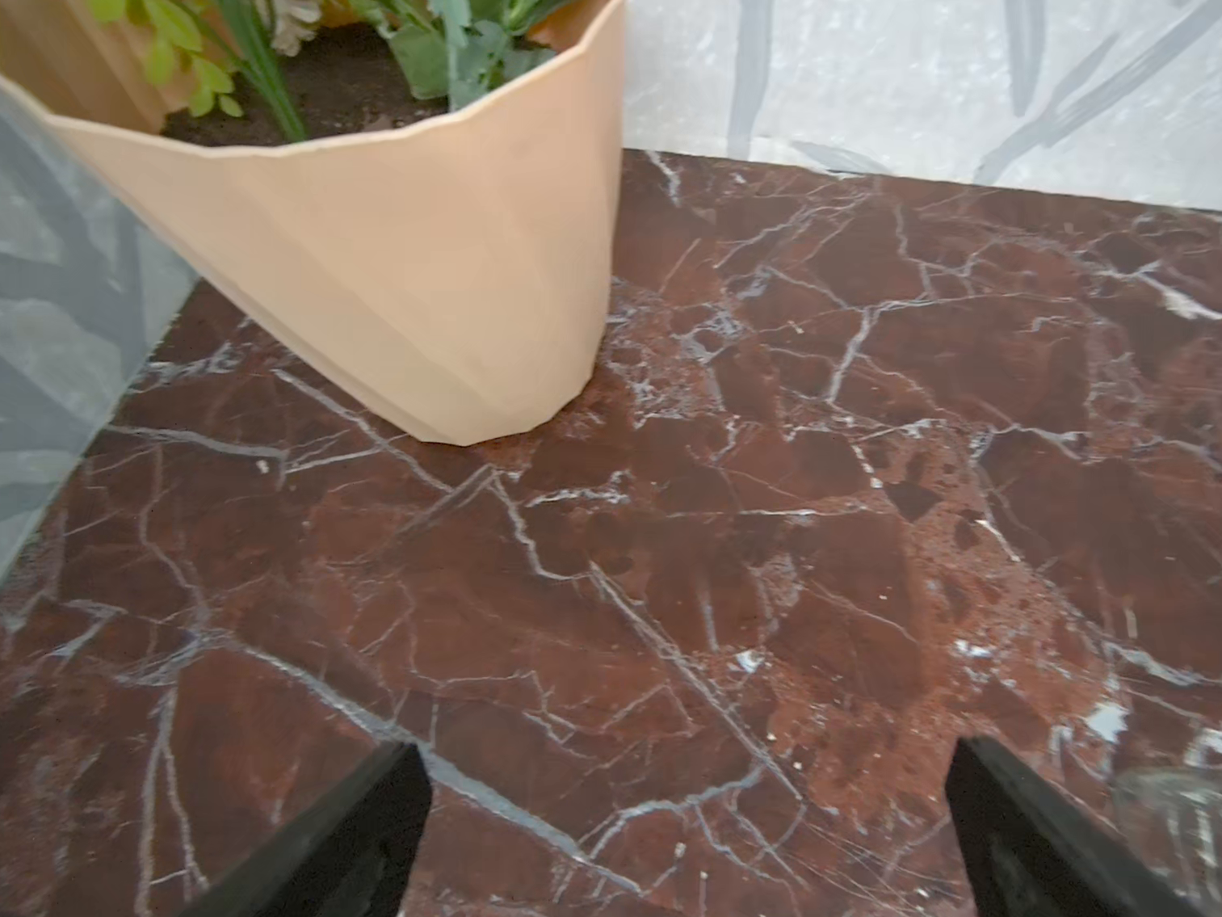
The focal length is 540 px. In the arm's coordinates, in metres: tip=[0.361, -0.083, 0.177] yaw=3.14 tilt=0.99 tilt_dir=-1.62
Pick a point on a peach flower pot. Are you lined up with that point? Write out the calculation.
Peach flower pot: pixel (411, 250)
Where the gripper would land if lowered vertically: (660, 785)
Offset right in the image ≈ -0.085 m
Offset up in the image ≈ 0.137 m
Image right, in the arm's axes = (cos(yaw), sin(yaw)) = (cos(3.14), sin(3.14)) = (-1.000, 0.002)
Image up, in the arm's axes = (-sin(yaw), cos(yaw)) = (-0.002, -1.000)
Move = offset right × image right + offset up × image up = -0.085 × (-1.000, 0.002) + 0.137 × (-0.002, -1.000) = (0.085, -0.137) m
Goal = tip + move = (0.361, -0.083) + (0.085, -0.137) = (0.446, -0.220) m
Length of the move = √(0.085² + (-0.137)²) = 0.161 m
Lined up (within 0.02 m)? 0.161 ≥ 0.02, so no
